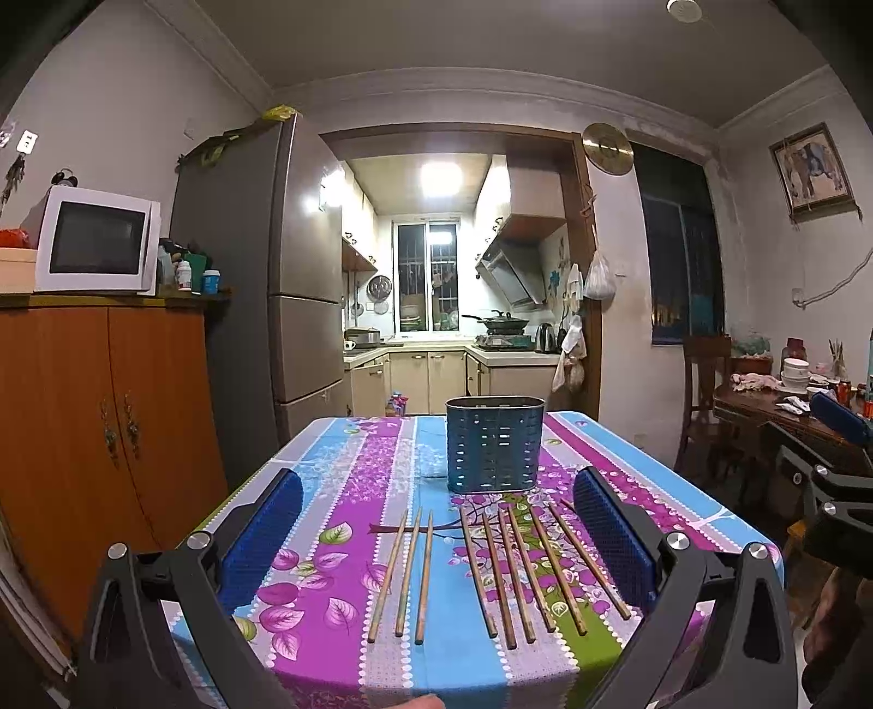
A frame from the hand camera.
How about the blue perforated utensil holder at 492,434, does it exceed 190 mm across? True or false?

False.

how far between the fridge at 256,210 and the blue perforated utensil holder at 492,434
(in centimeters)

105.1 cm.

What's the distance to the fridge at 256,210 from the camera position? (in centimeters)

93.7 cm.

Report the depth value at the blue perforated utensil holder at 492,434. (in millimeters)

483 mm.

